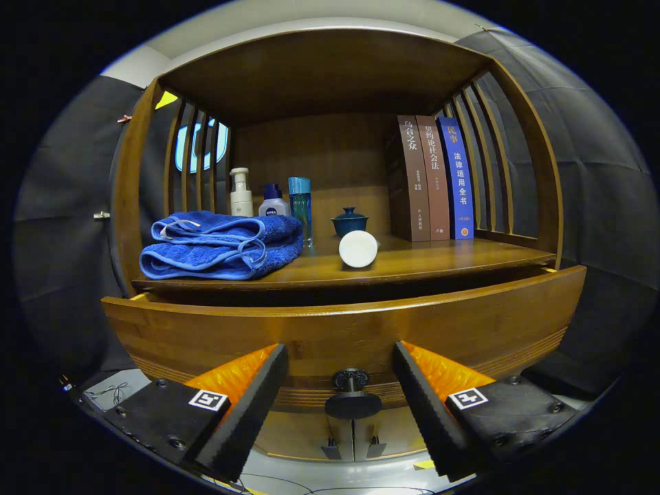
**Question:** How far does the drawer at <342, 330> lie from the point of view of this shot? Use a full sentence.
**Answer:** From the viewpoint of this photo, the drawer at <342, 330> is 5.3 in away.

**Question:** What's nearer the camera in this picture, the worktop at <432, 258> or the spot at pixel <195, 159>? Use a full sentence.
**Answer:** Of the worktop at <432, 258> and the spot at pixel <195, 159>, the one in front from the camera's view is the worktop at <432, 258>.

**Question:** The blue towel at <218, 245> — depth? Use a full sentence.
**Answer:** Judging by eye, the blue towel at <218, 245> is 8.2 in from the camera.

